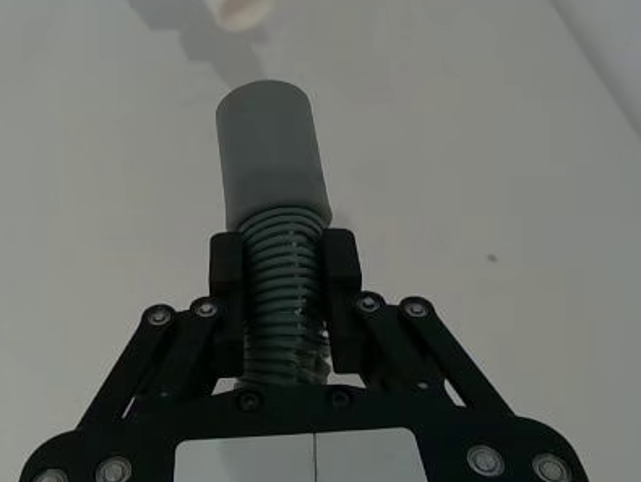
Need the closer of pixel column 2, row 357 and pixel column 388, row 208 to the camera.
Pixel column 2, row 357.
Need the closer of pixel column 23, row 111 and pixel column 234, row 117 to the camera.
Pixel column 234, row 117.
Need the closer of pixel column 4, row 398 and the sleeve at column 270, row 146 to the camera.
The sleeve at column 270, row 146.
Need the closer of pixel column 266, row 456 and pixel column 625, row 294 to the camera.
Pixel column 266, row 456.
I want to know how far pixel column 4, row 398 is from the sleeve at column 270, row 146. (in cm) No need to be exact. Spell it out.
Sixteen centimetres.
